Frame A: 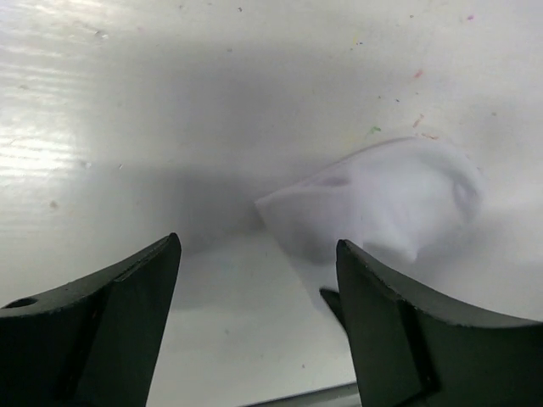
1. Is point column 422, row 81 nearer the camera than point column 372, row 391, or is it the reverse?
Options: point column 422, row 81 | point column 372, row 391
point column 372, row 391
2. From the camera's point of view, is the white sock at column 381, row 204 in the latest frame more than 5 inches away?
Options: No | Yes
Yes
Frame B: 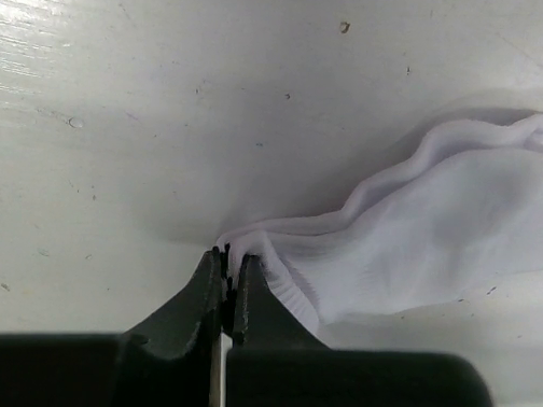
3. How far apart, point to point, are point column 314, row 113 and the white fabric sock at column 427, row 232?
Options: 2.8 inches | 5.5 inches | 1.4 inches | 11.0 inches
2.8 inches
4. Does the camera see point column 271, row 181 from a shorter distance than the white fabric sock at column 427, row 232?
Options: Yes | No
Yes
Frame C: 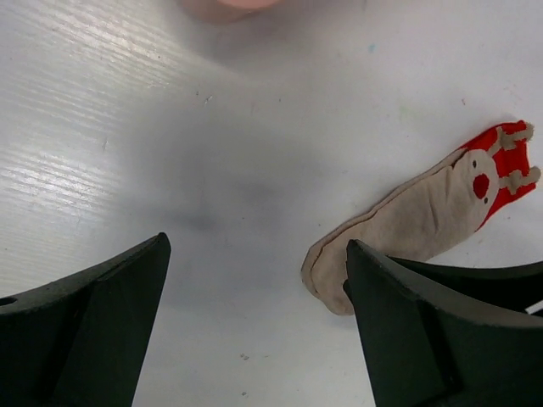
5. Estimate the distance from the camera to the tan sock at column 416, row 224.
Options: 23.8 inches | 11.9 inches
11.9 inches
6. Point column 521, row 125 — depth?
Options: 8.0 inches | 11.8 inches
11.8 inches
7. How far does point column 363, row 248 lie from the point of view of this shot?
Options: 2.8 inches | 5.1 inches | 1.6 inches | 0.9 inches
5.1 inches
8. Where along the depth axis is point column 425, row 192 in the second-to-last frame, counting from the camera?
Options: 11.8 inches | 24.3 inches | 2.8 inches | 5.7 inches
5.7 inches
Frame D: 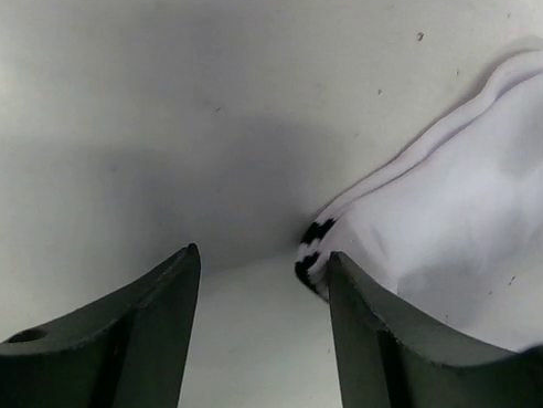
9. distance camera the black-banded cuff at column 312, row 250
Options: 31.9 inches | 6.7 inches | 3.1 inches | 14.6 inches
6.7 inches
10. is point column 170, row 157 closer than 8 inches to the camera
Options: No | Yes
Yes
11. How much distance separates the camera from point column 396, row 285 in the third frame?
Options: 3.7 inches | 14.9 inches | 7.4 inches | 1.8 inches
3.7 inches
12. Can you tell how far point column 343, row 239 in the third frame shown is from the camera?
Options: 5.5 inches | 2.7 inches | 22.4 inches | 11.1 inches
11.1 inches
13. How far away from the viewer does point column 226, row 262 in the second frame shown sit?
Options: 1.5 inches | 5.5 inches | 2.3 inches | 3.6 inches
5.5 inches
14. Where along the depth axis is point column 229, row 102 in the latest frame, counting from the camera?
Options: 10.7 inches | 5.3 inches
5.3 inches
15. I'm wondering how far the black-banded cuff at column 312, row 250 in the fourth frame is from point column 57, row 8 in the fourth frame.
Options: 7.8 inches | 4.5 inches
4.5 inches
